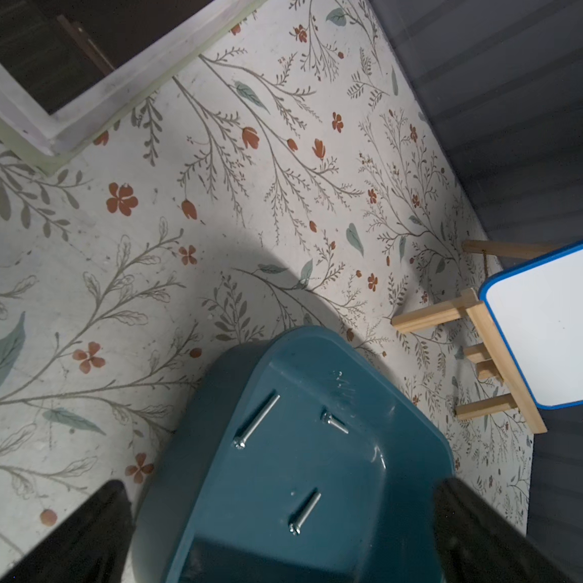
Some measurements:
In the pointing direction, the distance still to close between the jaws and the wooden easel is 8.2 in.
